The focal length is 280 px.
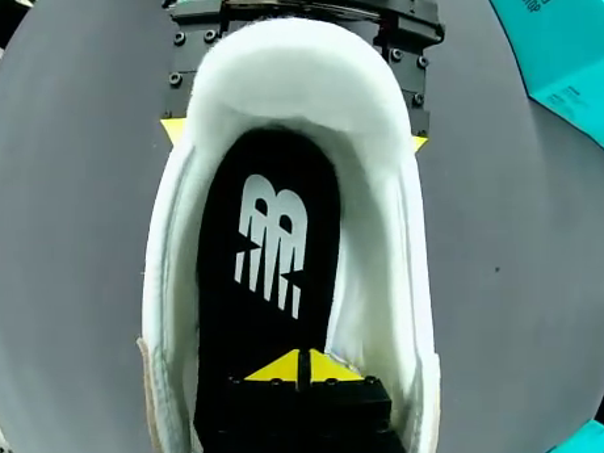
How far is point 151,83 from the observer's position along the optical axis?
6.08 inches

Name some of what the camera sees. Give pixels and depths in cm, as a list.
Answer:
- black insole [260, 235]: 11.3 cm

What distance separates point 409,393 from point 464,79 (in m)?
0.22

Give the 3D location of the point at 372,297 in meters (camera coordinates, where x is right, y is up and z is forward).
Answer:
(0.024, -0.024, 0.091)

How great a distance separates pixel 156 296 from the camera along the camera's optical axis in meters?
0.07

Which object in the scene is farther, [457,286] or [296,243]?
[457,286]

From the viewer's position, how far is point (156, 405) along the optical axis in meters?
0.06

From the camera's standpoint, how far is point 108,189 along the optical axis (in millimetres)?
149

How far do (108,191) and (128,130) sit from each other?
42mm

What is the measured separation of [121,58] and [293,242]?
204mm

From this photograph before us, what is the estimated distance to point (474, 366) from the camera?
157mm

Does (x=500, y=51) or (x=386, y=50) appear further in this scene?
(x=500, y=51)

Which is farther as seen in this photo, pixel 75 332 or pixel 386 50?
pixel 75 332

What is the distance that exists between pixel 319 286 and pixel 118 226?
131 millimetres

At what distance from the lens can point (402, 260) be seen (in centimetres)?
7.7

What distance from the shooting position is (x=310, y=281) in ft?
0.39

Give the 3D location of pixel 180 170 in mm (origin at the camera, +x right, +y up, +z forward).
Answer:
(-35, 17, 73)

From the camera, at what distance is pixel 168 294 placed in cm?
7.3
